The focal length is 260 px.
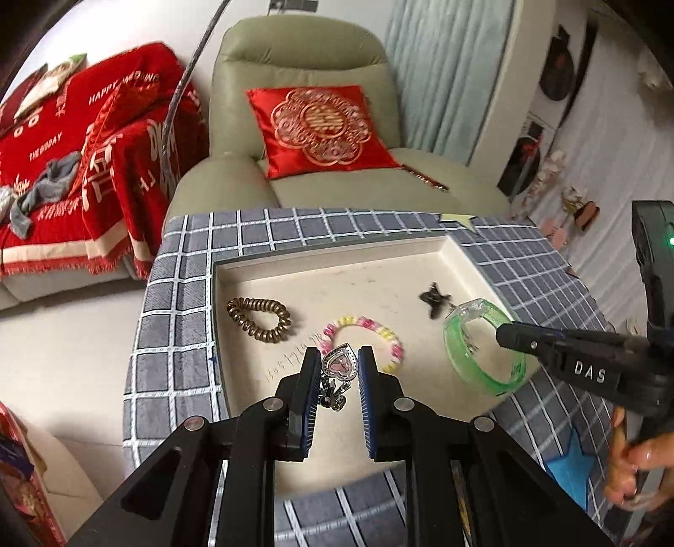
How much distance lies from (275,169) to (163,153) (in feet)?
1.023

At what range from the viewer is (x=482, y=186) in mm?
719

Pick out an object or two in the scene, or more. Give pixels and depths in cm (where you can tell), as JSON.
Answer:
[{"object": "cream tray", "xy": [349, 260], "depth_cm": 29.4}, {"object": "bronze spiral hair tie", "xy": [258, 318]}, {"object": "heart-shaped pendant", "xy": [337, 365], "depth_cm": 12.1}]

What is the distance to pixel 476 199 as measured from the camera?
674 mm

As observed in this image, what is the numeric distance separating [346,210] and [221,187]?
0.955ft

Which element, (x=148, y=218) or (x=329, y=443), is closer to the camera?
(x=329, y=443)

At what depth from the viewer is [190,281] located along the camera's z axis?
0.253m

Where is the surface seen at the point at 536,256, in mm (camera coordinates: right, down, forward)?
(394, -62, 409)

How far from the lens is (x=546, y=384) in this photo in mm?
225

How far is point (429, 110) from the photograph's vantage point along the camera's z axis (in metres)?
0.888

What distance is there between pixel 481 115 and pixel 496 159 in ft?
0.874

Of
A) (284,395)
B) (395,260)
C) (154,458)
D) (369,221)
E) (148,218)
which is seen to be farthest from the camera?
(148,218)

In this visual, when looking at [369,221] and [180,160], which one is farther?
[180,160]

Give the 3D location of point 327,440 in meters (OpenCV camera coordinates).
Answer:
(-0.009, 0.115, 0.172)

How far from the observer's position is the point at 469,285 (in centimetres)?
30.2

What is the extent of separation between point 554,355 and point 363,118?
2.861 ft

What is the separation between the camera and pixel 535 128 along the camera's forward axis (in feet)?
3.607

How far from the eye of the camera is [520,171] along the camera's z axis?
1.129 metres
